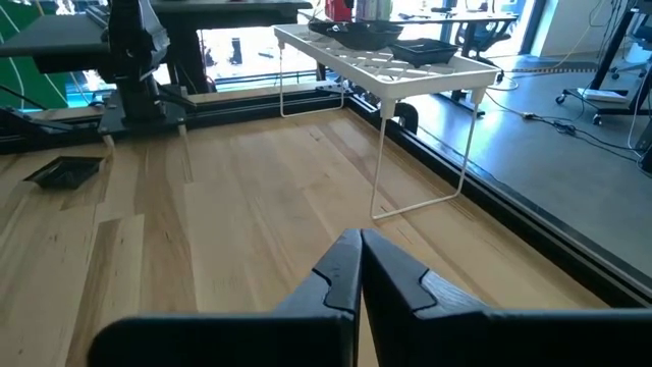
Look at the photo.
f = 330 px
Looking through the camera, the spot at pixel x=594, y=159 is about 2.31 metres away.
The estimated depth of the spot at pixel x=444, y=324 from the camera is 0.05 metres.
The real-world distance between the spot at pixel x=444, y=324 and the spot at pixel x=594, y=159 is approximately 2.92 metres.
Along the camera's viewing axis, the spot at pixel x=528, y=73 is 3.89 metres out.
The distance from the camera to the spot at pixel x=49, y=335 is 0.24 metres.
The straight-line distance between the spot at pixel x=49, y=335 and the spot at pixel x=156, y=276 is 0.08 metres.
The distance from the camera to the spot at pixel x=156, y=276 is 0.29 metres.
